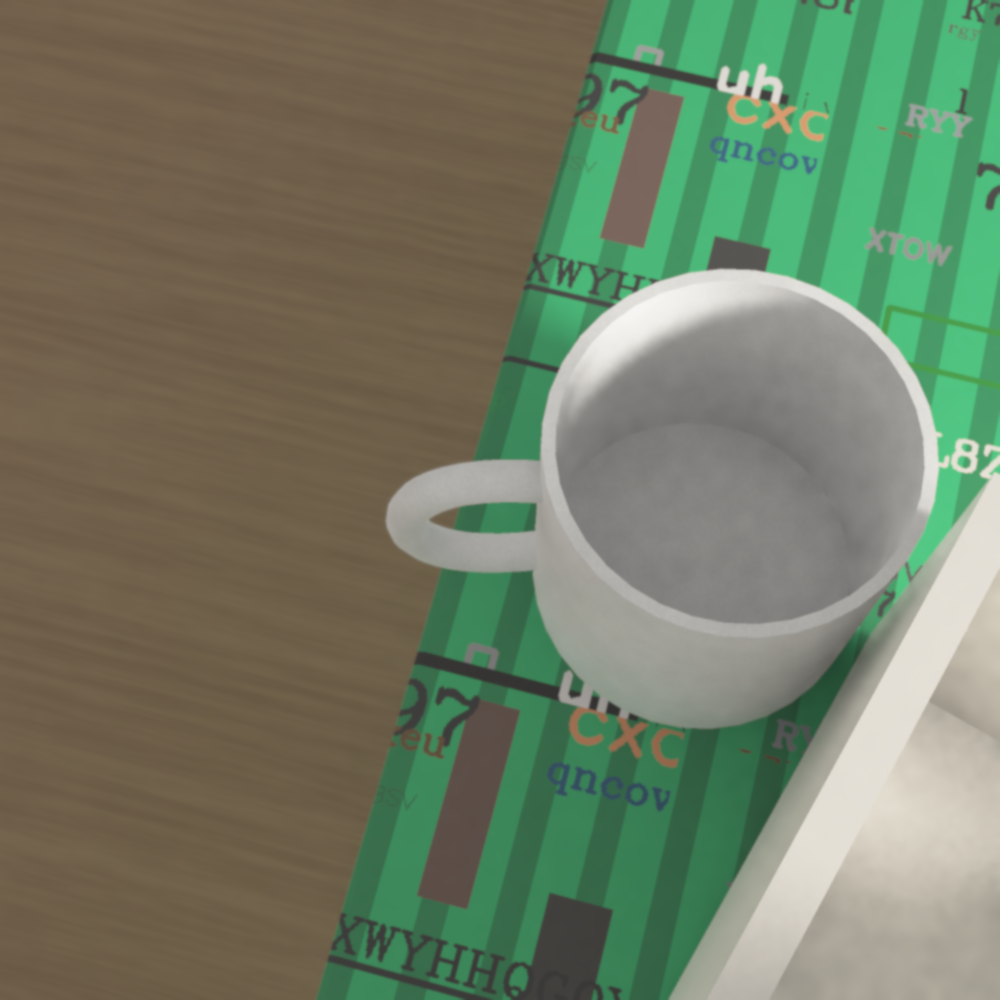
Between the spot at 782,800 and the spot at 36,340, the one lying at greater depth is the spot at 36,340.
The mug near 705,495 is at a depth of 0.467 meters.
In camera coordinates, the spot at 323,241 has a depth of 1.246 meters.
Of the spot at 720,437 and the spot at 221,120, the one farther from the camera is the spot at 221,120.
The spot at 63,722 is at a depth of 1.124 meters.
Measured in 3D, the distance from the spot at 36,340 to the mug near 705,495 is 0.852 meters.
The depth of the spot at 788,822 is 0.359 meters.
